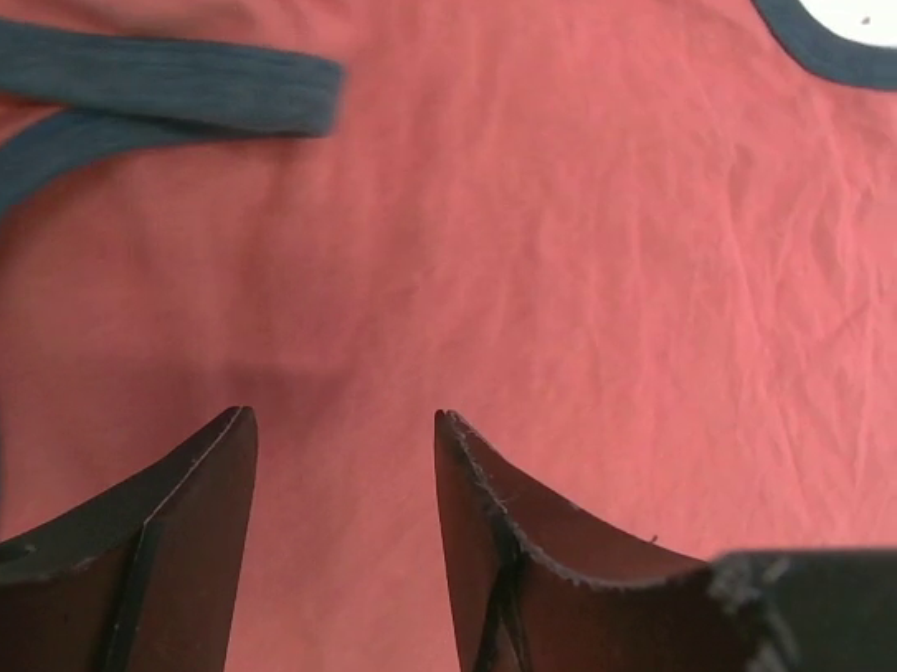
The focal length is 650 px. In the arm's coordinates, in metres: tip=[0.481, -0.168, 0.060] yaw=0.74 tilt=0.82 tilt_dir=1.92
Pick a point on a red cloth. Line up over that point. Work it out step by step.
Red cloth: pixel (587, 223)
Spot straight below the gripper: (293, 386)
Error right in the picture ≈ 0.105 m
Error up in the picture ≈ 0.049 m
Picture right, in the arm's axes = (cos(yaw), sin(yaw)) = (cos(0.74), sin(0.74)) = (0.738, 0.674)
Picture up, in the arm's axes = (-sin(yaw), cos(yaw)) = (-0.674, 0.738)
Move = error right × picture right + error up × picture up = 0.105 × (0.738, 0.674) + 0.049 × (-0.674, 0.738) = (0.044, 0.107) m
Goal = tip + move = (0.481, -0.168) + (0.044, 0.107) = (0.525, -0.061) m
Length of the move = √(0.044² + 0.107²) = 0.116 m
Lined up before moving (within 0.02 m)? 0.116 ≥ 0.02, so no
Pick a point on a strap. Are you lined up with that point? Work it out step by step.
Strap: pixel (205, 91)
Spot straight below the gripper: (293, 386)
Error right in the picture ≈ -0.025 m
Error up in the picture ≈ 0.080 m
Picture right, in the arm's axes = (cos(yaw), sin(yaw)) = (cos(0.74), sin(0.74)) = (0.738, 0.674)
Picture up, in the arm's axes = (-sin(yaw), cos(yaw)) = (-0.674, 0.738)
Move = error right × picture right + error up × picture up = -0.025 × (0.738, 0.674) + 0.080 × (-0.674, 0.738) = (-0.072, 0.042) m
Goal = tip + move = (0.481, -0.168) + (-0.072, 0.042) = (0.409, -0.126) m
Length of the move = √((-0.072)² + 0.042²) = 0.083 m
Lined up (within 0.02 m)? 0.083 ≥ 0.02, so no
